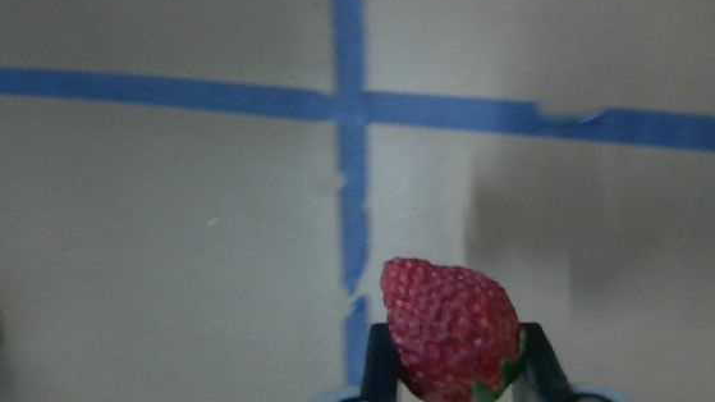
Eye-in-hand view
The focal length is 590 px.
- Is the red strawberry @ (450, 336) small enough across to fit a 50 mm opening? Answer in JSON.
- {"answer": true}
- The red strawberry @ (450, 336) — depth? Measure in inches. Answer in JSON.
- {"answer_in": 5.1}
